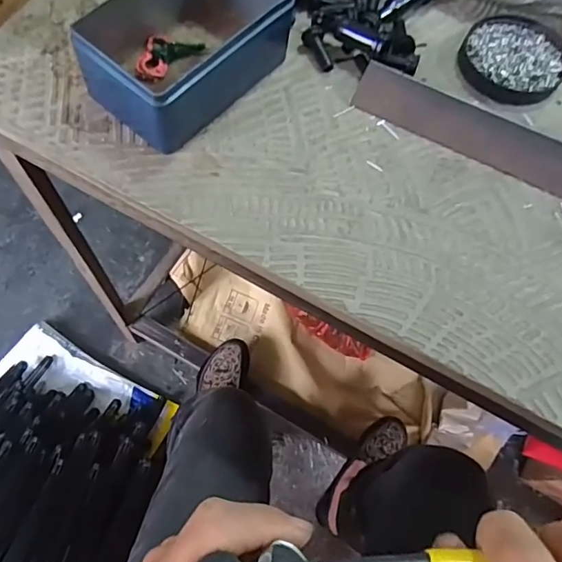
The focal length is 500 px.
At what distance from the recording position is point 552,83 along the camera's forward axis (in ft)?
1.41

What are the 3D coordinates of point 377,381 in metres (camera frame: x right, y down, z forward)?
(0.199, 0.211, 1.077)

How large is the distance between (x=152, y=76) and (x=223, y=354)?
24.79 inches

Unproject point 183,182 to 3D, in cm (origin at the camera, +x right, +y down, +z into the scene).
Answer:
(-7.2, -7.3, 36.5)

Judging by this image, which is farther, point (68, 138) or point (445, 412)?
point (445, 412)

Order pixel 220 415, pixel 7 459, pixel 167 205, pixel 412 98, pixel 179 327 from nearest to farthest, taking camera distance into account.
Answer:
pixel 167 205, pixel 412 98, pixel 220 415, pixel 7 459, pixel 179 327

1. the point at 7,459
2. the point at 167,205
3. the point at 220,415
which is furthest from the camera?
the point at 7,459

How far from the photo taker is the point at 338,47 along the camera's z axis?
0.44m

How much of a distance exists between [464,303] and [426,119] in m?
0.15

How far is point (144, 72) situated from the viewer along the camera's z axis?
1.288ft

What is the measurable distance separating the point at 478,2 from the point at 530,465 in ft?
3.09

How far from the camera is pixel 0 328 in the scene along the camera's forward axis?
44.19 inches

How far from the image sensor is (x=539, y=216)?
391 millimetres

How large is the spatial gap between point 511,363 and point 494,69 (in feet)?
0.82

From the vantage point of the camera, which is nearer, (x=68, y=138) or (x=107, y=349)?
(x=68, y=138)

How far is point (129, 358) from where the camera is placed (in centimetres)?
111.9

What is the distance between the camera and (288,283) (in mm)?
344

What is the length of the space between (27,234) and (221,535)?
1.23 metres

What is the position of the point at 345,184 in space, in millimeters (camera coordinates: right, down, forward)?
(48, -72, 381)

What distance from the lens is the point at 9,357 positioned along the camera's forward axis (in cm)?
108.3

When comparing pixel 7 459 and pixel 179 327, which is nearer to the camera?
pixel 7 459

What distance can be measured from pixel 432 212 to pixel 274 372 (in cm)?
69.6

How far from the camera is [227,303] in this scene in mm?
1056
